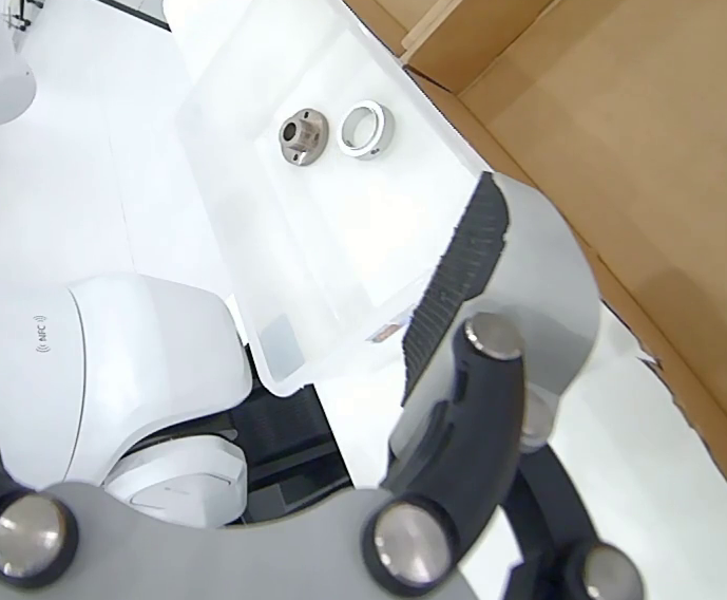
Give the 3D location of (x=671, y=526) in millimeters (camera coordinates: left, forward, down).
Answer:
(-150, 309, 111)

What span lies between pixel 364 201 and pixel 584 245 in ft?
0.566

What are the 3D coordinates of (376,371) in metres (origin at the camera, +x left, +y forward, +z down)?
(-0.005, 0.422, 0.054)

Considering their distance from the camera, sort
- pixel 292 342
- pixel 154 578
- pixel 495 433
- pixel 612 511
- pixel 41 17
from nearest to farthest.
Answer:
1. pixel 154 578
2. pixel 495 433
3. pixel 612 511
4. pixel 292 342
5. pixel 41 17

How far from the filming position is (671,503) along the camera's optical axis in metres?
0.309

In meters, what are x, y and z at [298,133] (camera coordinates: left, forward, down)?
(0.060, 0.450, -0.150)

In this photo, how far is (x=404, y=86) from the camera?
325 mm

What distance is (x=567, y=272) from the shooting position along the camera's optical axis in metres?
0.092

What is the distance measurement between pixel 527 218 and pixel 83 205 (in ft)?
9.977

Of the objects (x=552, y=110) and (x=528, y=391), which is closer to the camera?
(x=528, y=391)

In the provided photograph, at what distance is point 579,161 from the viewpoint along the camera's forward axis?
333 millimetres

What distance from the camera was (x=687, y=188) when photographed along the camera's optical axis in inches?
11.83

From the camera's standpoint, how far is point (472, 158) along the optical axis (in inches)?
10.92

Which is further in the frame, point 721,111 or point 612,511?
point 612,511

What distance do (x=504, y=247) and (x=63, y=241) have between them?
10.645ft

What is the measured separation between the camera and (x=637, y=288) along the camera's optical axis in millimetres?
314

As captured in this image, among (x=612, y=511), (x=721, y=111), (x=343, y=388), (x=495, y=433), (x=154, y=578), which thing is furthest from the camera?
(x=343, y=388)

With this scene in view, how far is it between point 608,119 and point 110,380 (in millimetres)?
436

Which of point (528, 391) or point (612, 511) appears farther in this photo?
point (612, 511)

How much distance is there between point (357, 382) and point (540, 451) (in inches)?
13.34

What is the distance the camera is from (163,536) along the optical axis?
0.060 meters

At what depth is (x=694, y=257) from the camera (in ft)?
0.982

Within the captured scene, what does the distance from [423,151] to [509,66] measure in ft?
0.276
